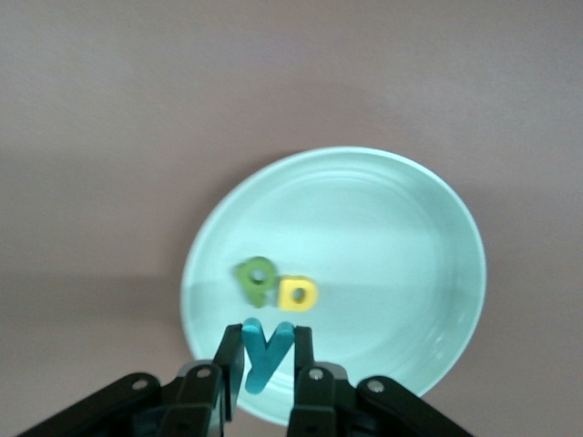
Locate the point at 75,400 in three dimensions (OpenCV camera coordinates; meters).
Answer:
(-0.157, 0.130, 0.251)

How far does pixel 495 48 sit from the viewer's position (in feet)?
0.739

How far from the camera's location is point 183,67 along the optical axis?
0.675 feet

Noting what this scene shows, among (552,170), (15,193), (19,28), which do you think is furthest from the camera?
(552,170)

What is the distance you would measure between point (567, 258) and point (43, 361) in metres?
0.392

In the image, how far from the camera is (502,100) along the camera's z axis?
234mm

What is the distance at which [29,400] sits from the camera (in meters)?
0.246

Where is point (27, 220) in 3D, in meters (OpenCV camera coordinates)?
(-0.165, 0.001, 0.216)

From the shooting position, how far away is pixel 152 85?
0.206 metres

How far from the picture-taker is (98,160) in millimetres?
213

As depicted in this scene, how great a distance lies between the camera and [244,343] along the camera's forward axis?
14.8 cm

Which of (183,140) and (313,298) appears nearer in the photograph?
(183,140)

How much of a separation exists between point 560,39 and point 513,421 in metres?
0.305

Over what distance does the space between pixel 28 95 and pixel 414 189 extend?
0.236 metres

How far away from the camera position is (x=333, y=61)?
21.5 centimetres

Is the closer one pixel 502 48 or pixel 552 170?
pixel 502 48

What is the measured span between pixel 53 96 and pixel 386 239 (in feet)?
0.734

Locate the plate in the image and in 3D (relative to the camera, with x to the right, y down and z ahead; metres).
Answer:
(401, 228), at (0.074, 0.006, 0.241)
